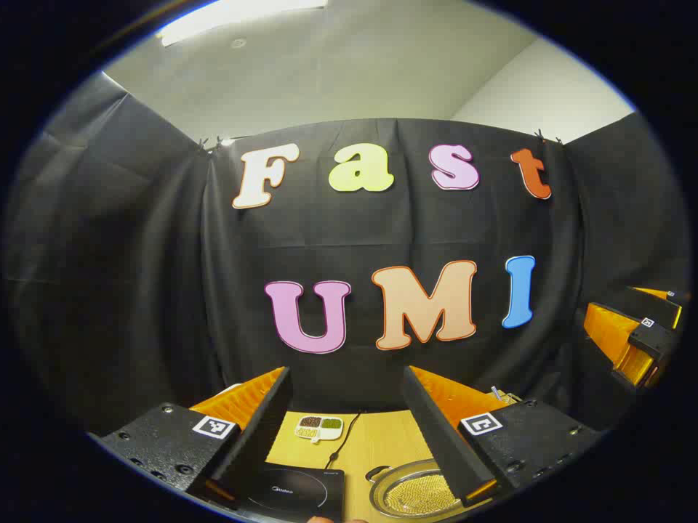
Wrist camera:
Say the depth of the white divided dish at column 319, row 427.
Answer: around 60.5 cm
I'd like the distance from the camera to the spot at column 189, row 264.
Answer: around 77.5 cm
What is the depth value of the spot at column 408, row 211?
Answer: around 77.5 cm
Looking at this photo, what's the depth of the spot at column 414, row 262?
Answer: around 75.3 cm
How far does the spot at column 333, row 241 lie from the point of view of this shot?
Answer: around 79.3 cm
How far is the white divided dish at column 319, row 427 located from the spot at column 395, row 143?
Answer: around 124.7 cm
